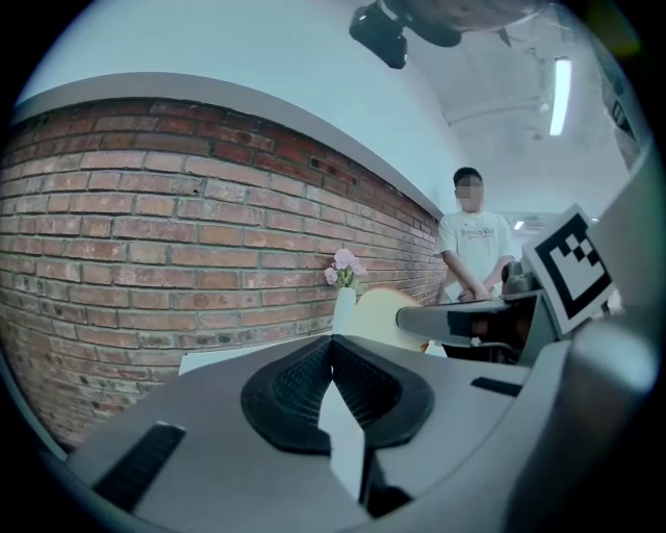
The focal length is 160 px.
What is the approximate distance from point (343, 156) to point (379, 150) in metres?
0.144

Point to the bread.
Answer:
(377, 313)

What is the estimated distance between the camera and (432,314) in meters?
0.118

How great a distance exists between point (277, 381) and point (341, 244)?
556mm

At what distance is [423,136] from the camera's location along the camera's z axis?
733 mm

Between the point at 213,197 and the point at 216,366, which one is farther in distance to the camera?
the point at 213,197

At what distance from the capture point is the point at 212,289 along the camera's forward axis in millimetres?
348

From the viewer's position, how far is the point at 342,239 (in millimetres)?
598

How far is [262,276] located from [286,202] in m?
0.232

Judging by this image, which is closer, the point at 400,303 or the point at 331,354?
the point at 331,354

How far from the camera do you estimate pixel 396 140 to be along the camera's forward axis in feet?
1.796

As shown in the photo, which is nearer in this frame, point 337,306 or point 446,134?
point 337,306

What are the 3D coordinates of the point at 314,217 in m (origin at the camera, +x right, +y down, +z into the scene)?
(-0.061, -0.157, 0.514)

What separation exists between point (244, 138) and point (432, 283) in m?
1.598

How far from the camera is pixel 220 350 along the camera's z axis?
36.1 cm

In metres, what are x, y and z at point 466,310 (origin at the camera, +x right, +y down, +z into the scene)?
(0.097, 0.034, 0.091)

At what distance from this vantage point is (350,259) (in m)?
0.503

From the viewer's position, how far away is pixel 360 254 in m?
0.664
